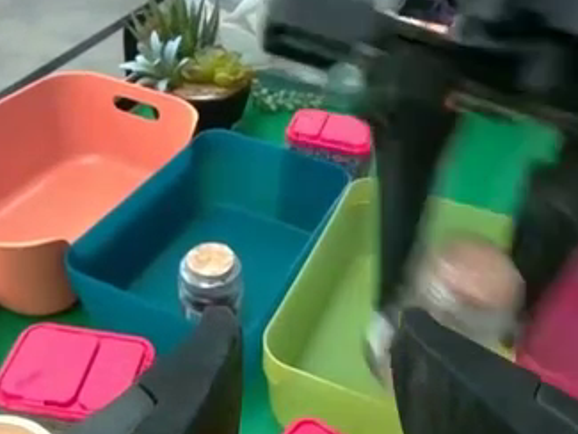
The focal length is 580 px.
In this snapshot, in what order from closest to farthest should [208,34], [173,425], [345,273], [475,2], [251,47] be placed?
[173,425] → [475,2] → [345,273] → [208,34] → [251,47]

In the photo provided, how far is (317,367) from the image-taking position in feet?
1.256

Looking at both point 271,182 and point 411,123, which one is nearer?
point 411,123

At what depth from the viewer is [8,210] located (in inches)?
18.52

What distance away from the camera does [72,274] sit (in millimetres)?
338

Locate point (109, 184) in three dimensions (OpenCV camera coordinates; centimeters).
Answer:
(-16.3, -3.0, 51.7)

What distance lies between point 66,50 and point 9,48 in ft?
0.885

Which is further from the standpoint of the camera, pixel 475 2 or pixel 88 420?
pixel 475 2

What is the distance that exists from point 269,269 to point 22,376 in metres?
0.222

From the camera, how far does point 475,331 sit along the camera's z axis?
19.7cm

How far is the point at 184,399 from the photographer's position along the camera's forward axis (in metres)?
0.068

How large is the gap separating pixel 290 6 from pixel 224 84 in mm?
358

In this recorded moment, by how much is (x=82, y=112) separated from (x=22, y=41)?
8.704ft

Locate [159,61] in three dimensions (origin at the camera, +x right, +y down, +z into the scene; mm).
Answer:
(-117, -139, 516)

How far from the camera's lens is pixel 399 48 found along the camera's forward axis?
188 millimetres

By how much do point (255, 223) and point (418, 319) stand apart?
39.3 centimetres

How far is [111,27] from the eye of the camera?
3014 millimetres

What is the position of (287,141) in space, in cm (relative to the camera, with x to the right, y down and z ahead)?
(-0.2, -6.0, 46.3)

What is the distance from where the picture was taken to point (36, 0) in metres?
3.220

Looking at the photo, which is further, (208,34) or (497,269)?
(208,34)

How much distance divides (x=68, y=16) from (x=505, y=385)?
341.9cm

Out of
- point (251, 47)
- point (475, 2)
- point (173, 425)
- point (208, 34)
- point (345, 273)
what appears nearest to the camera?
point (173, 425)

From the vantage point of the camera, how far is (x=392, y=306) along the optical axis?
0.212m
